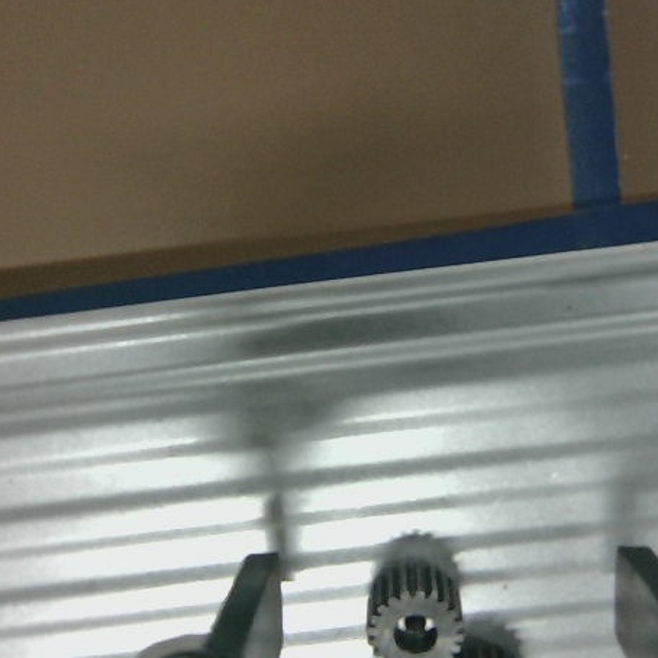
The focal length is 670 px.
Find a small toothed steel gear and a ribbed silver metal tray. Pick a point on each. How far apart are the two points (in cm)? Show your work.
Small toothed steel gear: at (413, 607), depth ≈ 14.4 cm
Ribbed silver metal tray: at (548, 412), depth ≈ 14.6 cm
Offset across the image ≈ 5.1 cm
Depth offset = 14.6 − 14.4 = 0.2 cm
Distance = √(offset across the image² + depth offset²) = √(5.1² + 0.2²) = 5.1 cm
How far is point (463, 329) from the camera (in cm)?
14.1
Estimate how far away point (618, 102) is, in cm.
13.5
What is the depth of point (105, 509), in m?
0.150
